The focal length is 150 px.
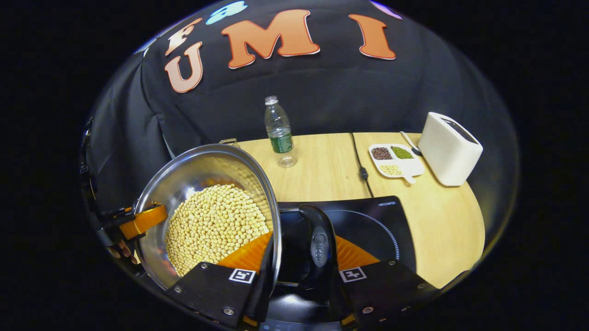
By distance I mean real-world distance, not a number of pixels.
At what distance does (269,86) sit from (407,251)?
679 mm

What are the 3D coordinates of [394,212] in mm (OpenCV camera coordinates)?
(174, 63, 211)

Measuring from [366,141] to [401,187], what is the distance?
0.233 metres

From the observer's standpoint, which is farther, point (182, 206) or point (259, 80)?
point (259, 80)

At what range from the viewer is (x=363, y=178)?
0.318m

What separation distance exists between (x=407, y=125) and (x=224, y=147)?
698 millimetres

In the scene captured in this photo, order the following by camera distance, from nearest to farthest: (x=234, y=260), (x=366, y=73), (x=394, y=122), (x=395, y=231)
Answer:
(x=234, y=260), (x=395, y=231), (x=366, y=73), (x=394, y=122)

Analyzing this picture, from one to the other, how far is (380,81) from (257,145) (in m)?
0.575

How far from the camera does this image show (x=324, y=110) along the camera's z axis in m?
0.531

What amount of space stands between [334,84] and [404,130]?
0.374 meters

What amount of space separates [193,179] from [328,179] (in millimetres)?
284

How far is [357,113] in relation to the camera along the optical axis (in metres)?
0.510

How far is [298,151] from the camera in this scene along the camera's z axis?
47.5 cm

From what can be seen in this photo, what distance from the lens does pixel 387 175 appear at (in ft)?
1.009

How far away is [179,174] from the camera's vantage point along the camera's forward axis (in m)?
0.200

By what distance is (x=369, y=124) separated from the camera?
0.536 m

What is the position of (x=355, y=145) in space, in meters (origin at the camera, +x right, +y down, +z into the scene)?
(0.195, -0.120, 0.435)

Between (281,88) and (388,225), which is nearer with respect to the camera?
(388,225)

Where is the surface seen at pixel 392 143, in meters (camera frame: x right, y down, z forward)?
(0.333, -0.137, 0.415)

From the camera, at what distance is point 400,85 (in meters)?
0.365

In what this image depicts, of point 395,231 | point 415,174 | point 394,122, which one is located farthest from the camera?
point 394,122

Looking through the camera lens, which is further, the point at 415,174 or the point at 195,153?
the point at 415,174

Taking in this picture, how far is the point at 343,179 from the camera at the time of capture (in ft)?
1.118
